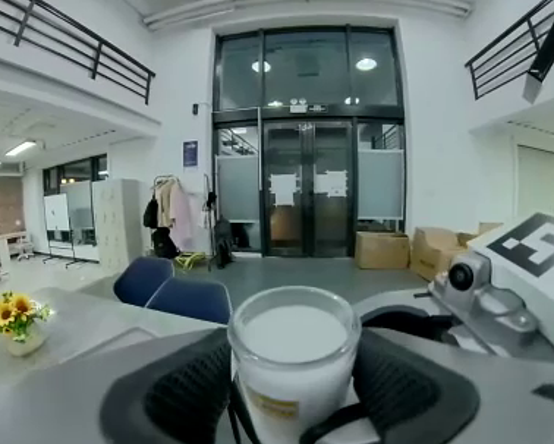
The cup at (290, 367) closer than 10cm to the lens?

yes

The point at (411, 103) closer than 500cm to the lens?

yes

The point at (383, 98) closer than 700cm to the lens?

yes

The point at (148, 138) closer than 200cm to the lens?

no

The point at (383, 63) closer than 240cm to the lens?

no

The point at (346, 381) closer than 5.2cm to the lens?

no

